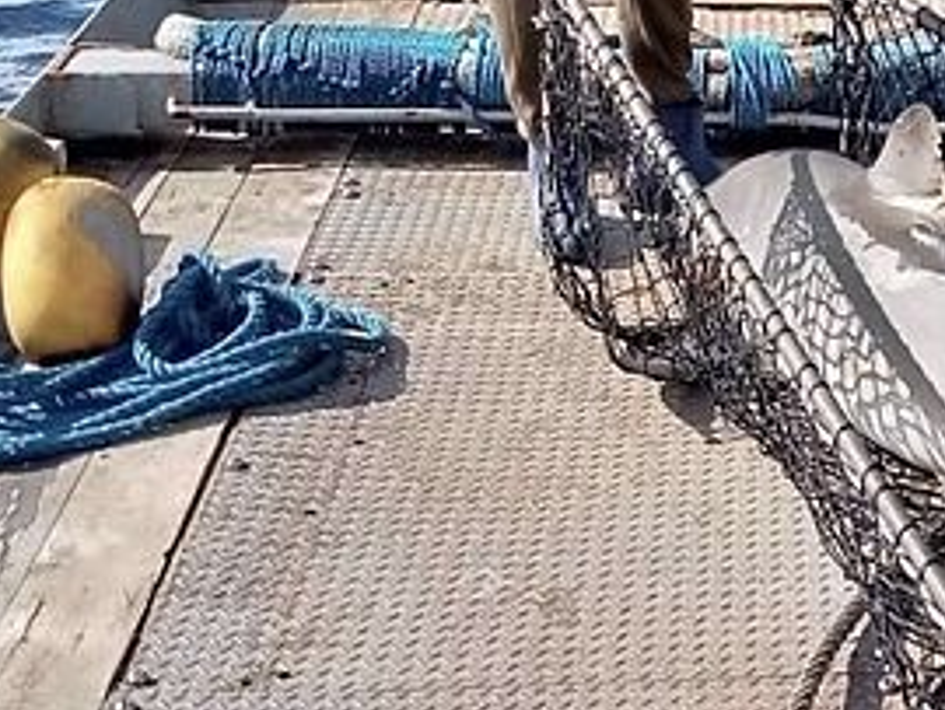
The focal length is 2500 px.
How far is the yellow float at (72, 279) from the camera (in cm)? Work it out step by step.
Edge pixels: (72, 174), (72, 357)
Physical size ≈ 33.2 cm
Size in the image = 357 − 174 = 183 px
Depth = focal length × physical size / size in the image = 2500 × 33.2 / 183 = 453.6 cm
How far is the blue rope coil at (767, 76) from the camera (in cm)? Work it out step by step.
Edge pixels: (759, 36), (759, 129)
Physical size ≈ 20.8 cm
Size in the image = 129 − 36 = 93 px
Depth = focal length × physical size / size in the image = 2500 × 20.8 / 93 = 559.1 cm
